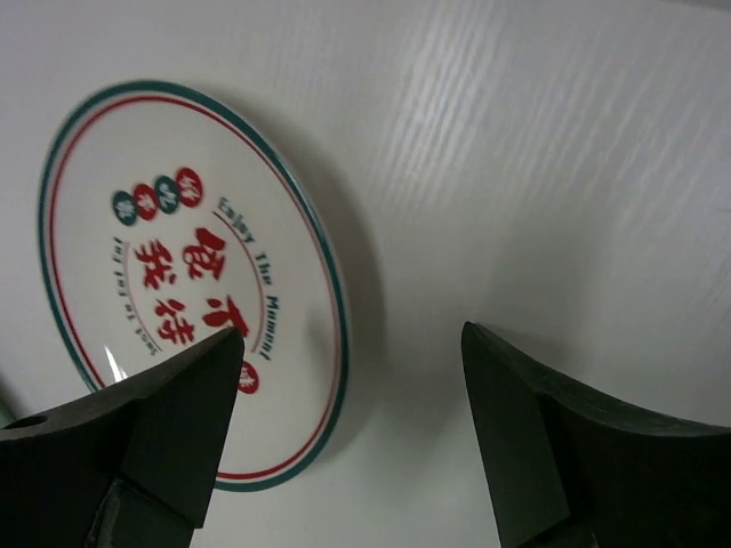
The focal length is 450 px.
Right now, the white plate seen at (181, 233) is 10cm from the gripper tips.
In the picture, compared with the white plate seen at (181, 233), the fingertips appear lower.
